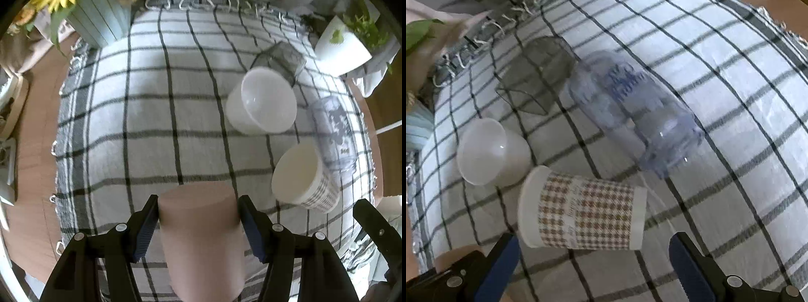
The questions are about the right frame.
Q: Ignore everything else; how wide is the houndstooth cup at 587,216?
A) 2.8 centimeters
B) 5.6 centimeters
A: B)
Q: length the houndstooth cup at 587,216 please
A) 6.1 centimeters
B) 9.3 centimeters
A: B)
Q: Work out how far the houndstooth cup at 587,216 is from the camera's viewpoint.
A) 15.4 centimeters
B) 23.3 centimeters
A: A)
